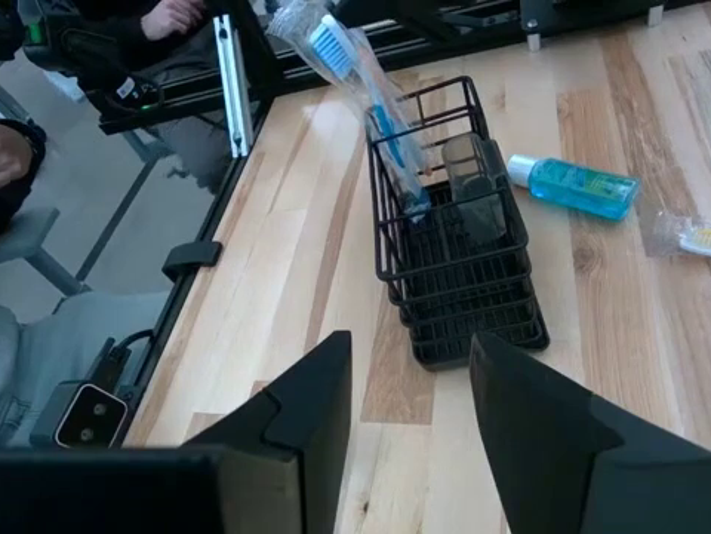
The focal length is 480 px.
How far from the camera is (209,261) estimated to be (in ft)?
1.441

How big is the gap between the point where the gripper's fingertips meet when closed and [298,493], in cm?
5.5

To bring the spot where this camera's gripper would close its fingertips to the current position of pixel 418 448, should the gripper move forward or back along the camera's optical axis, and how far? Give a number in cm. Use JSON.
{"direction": "forward", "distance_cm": 16.9}

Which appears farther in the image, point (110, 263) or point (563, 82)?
point (110, 263)

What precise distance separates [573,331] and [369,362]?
0.432ft

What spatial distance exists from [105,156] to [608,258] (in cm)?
263.1

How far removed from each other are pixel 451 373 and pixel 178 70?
590 millimetres

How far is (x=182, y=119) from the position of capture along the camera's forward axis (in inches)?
26.69

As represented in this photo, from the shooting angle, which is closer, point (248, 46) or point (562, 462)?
point (562, 462)

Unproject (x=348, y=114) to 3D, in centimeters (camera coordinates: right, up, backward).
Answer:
(-0.7, 16.4, -52.0)

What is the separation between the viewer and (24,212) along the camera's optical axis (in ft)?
2.646

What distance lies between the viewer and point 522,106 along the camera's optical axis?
430 mm

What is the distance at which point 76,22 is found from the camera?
0.595 metres

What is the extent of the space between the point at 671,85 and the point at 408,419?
1.125 feet

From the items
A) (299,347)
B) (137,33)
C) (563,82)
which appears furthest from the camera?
(137,33)

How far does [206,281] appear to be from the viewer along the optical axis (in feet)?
1.428

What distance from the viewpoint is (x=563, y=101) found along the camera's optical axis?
0.416 meters

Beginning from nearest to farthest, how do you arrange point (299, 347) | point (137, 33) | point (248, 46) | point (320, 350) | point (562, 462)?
point (562, 462)
point (320, 350)
point (299, 347)
point (248, 46)
point (137, 33)

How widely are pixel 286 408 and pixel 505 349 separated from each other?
4.6cm

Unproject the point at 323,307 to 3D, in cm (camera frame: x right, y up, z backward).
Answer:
(-2.4, -3.1, -36.9)

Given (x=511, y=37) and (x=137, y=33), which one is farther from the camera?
(x=137, y=33)

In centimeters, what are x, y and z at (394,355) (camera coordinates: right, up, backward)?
(2.7, -5.9, -32.2)

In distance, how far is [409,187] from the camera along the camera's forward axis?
14.20 inches

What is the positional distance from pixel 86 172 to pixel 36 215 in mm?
1869

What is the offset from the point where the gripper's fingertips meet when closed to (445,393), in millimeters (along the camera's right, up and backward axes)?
(42, -59, -185)

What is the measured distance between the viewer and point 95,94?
2.129ft

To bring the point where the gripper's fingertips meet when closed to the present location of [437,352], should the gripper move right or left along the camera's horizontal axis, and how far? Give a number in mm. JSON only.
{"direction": "right", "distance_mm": 37}
